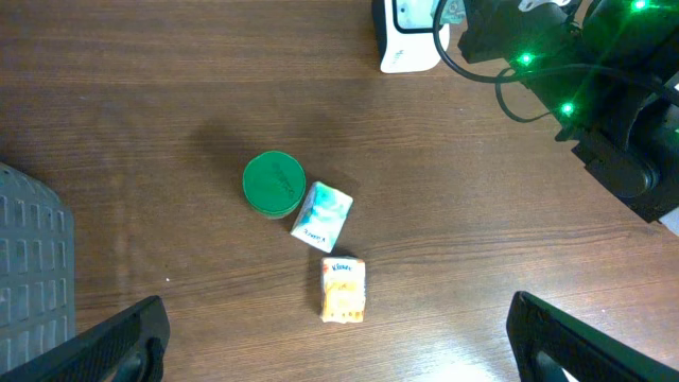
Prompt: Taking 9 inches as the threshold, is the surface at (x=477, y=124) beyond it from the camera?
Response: yes

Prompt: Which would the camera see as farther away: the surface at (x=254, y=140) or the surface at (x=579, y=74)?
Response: the surface at (x=254, y=140)

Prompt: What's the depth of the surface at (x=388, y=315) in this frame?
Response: approx. 17.6 inches

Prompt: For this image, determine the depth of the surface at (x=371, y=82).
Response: approx. 19.5 inches

